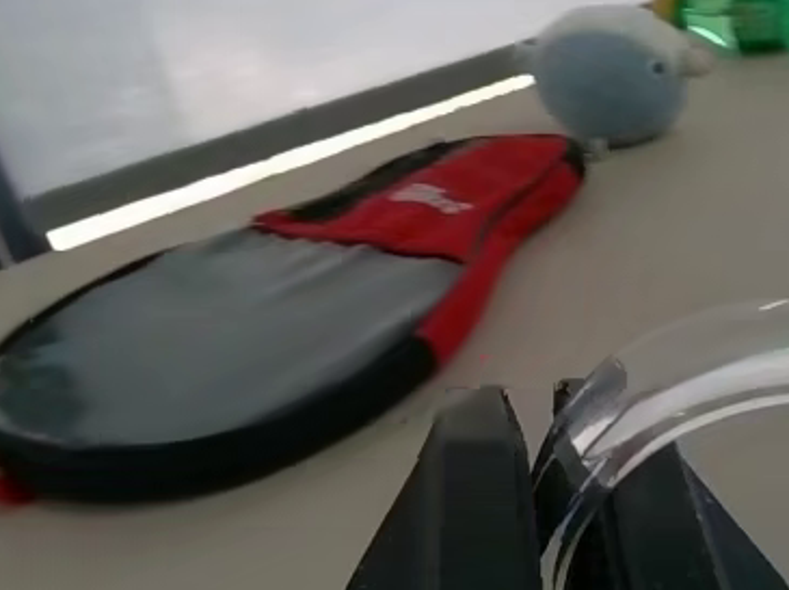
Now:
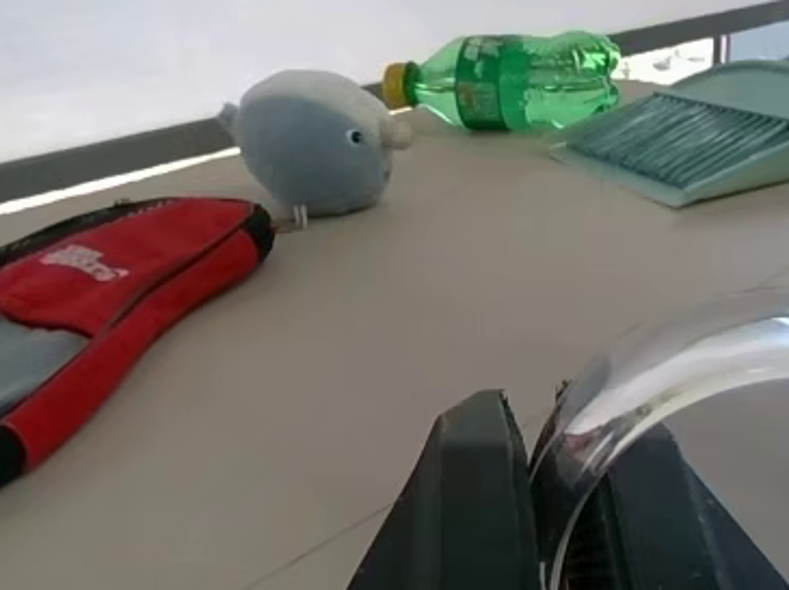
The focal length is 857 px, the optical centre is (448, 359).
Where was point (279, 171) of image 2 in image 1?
[584, 106]
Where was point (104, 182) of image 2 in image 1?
[378, 129]
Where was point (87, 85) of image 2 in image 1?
[361, 38]
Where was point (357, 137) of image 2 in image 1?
[658, 67]
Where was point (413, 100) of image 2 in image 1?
[684, 25]
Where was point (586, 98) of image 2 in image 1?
out of view
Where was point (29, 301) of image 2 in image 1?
[396, 233]
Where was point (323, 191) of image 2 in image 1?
[622, 123]
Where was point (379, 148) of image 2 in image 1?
[677, 76]
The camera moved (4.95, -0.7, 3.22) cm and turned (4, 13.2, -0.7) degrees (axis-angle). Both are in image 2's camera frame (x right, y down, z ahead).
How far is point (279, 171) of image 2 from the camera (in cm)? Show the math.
Match in image 1: (584, 106)
Lens distortion: small
Without the rotation = (584, 106) rotated by (-4, -13.2, 0.7) degrees = (387, 173)
Shift in x = 387 - 279 = 108 px
Pixels from centre = 387 - 448 = -61 px
Depth = (focal length * move right - pixels from centre * move ahead) / shift = (857 * 4.95 - (-61) * 3.22) / 108 = (4242.15 - (-196.42)) / 108 = 4438.57 / 108 = 41.1 cm
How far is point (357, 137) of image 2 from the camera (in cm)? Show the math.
Match in image 1: (658, 67)
Lens distortion: small
Without the rotation = (658, 67) rotated by (-4, -13.2, 0.7) degrees = (457, 141)
Shift in x = 457 - 357 = 100 px
Pixels from centre = 457 - 448 = 9 px
Depth = (focal length * move right - pixels from centre * move ahead) / shift = (857 * 4.95 - 9 * 3.22) / 100 = (4242.15 - 28.98) / 100 = 4213.17 / 100 = 42.1 cm
